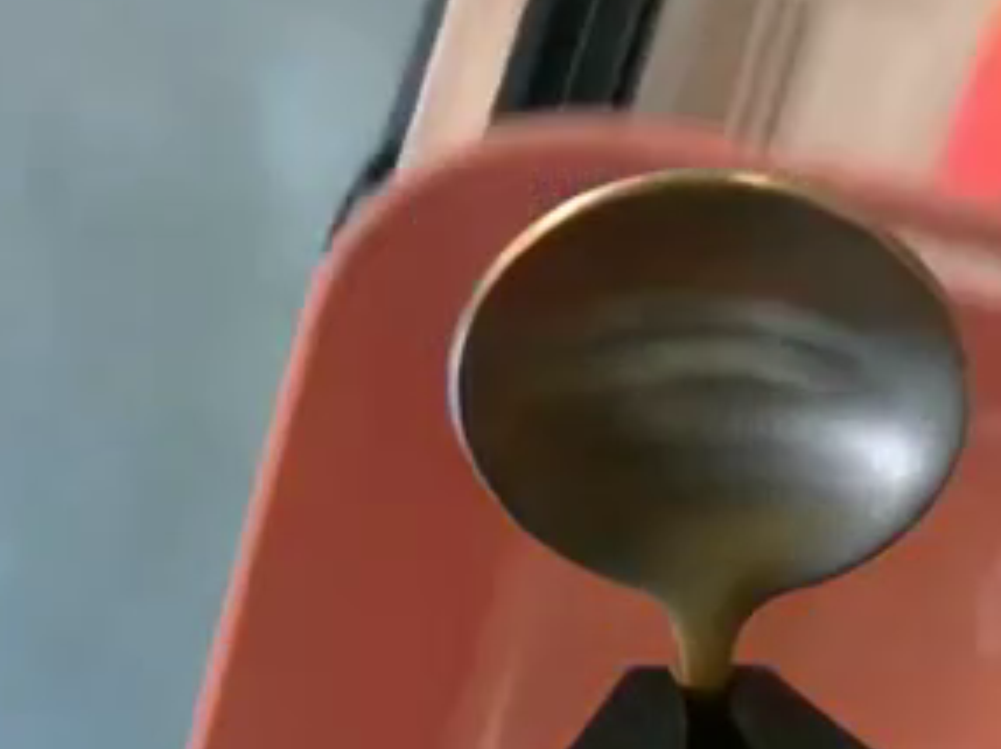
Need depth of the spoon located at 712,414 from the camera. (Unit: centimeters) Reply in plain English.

From the lens, the spoon located at 712,414 is about 9 cm away.

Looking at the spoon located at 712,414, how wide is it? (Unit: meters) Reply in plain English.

In reality, the spoon located at 712,414 is 0.04 m wide.

